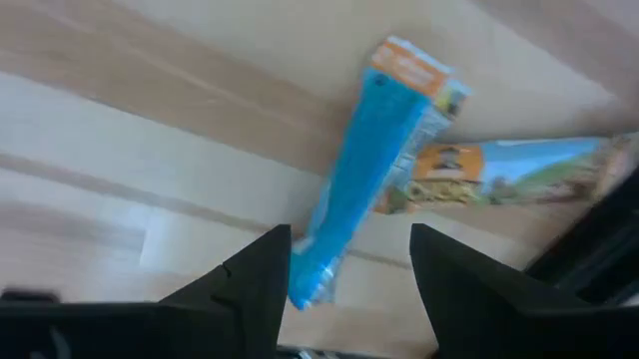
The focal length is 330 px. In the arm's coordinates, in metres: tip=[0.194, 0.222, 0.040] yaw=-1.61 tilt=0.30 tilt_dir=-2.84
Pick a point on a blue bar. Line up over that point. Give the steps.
Blue bar: at (351, 184)
Spot straight below the gripper: (338, 178)
Gap right in the image ≈ 0.005 m
Gap up in the image ≈ -0.002 m
Image right, in the arm's axes = (cos(yaw), sin(yaw)) = (cos(-1.61), sin(-1.61)) = (-0.039, -0.999)
Image up, in the arm's axes = (-sin(yaw), cos(yaw)) = (0.999, -0.039)
Move = gap right × image right + gap up × image up = 0.005 × (-0.039, -0.999) + (-0.002) × (0.999, -0.039) = (-0.002, -0.005) m
New position = tip + move = (0.194, 0.222) + (-0.002, -0.005) = (0.192, 0.217) m
Length of the move = √((-0.002)² + (-0.005)²) = 0.005 m
Already lined up (within 0.02 m)? 0.005 < 0.02, so yes
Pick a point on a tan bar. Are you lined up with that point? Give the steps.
Tan bar: at (519, 171)
Spot straight below the gripper: (338, 178)
Gap right in the image ≈ 0.089 m
Gap up in the image ≈ -0.009 m (measured in the arm's xy plane; from this camera angle, the point appears above the landing spot)
Image right, in the arm's axes = (cos(yaw), sin(yaw)) = (cos(-1.61), sin(-1.61)) = (-0.039, -0.999)
Image up, in the arm's axes = (-sin(yaw), cos(yaw)) = (0.999, -0.039)
Move = gap right × image right + gap up × image up = 0.089 × (-0.039, -0.999) + (-0.009) × (0.999, -0.039) = (-0.012, -0.089) m
New position = tip + move = (0.194, 0.222) + (-0.012, -0.089) = (0.182, 0.133) m
Length of the move = √((-0.012)² + (-0.089)²) = 0.090 m
Lined up (within 0.02 m)? 0.090 ≥ 0.02, so no
